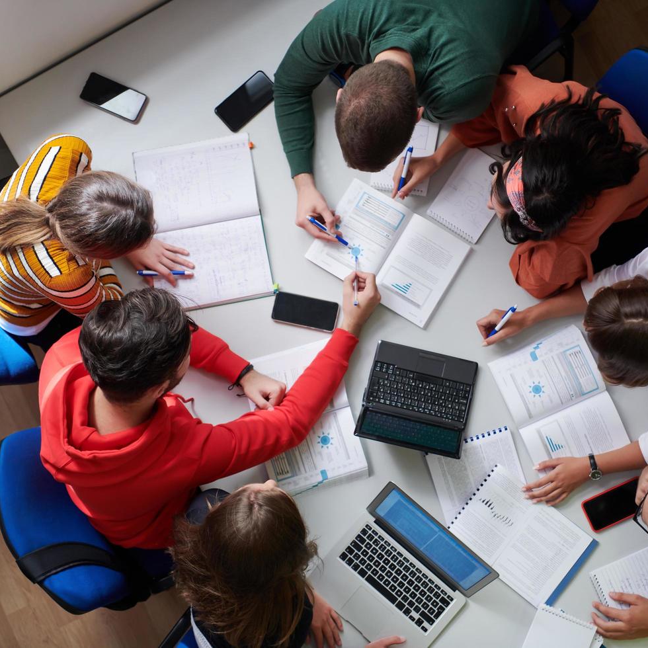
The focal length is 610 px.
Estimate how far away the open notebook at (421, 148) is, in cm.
175.3
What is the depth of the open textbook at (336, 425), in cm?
155.2
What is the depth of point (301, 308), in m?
1.627
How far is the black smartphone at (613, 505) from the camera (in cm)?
153.6
